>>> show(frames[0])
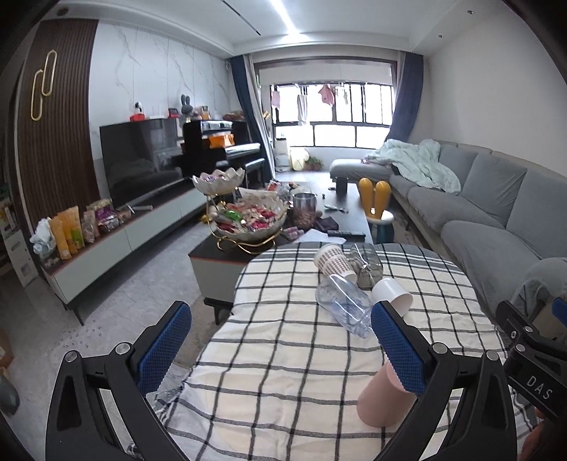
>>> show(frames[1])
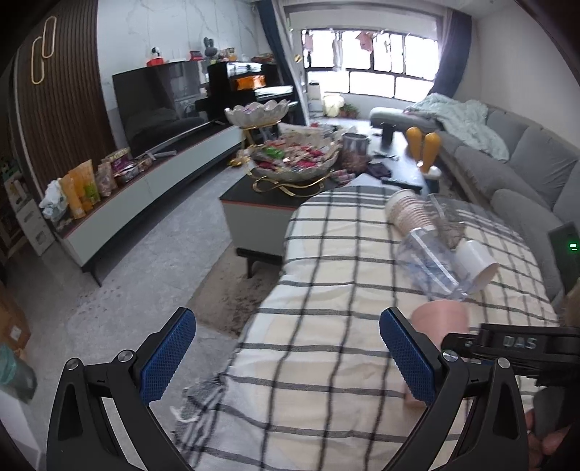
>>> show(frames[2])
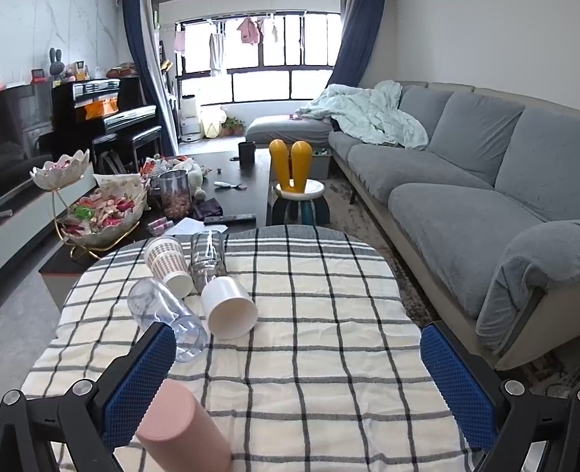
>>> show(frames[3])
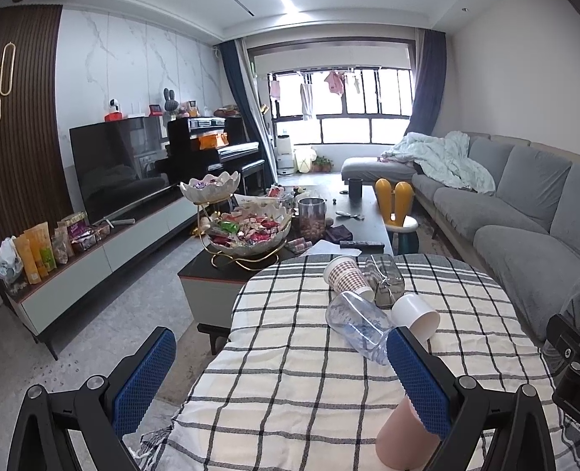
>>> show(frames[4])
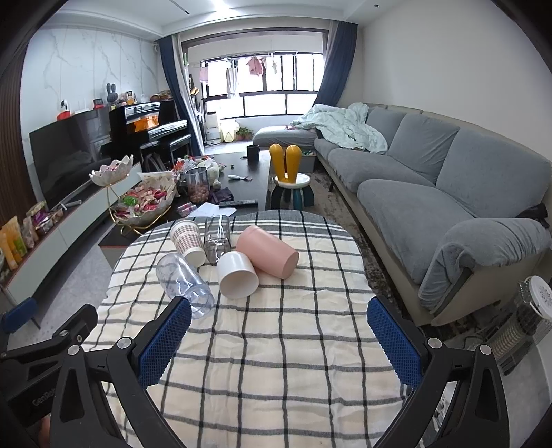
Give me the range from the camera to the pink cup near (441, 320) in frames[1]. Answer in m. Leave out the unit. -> 0.18
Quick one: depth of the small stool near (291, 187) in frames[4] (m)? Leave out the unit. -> 1.43
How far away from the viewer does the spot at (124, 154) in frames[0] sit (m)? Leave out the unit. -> 1.35
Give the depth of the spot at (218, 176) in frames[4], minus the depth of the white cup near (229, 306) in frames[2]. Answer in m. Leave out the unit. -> 0.70
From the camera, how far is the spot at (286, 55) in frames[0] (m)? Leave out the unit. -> 2.56
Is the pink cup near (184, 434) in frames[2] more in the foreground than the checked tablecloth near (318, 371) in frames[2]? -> yes
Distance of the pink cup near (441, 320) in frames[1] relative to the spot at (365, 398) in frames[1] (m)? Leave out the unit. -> 0.11
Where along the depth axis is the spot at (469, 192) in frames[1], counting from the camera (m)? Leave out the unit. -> 1.08
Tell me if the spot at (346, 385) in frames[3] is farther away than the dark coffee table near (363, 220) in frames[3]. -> no
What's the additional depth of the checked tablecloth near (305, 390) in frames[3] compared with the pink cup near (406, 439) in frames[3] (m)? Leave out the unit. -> 0.14
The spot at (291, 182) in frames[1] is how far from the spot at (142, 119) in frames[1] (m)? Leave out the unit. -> 1.45
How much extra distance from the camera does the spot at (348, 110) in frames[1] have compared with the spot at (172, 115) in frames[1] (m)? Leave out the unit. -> 2.35
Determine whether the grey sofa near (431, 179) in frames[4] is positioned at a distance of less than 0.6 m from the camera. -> no
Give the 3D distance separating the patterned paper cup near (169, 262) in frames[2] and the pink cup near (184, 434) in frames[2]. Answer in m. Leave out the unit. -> 0.31
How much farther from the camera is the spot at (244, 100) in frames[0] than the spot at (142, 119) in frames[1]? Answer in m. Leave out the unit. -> 1.80
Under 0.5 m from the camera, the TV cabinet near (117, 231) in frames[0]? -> no
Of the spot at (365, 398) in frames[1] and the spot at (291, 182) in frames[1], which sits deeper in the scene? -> spot at (291, 182) in frames[1]
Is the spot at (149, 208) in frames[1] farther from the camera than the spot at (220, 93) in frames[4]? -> no
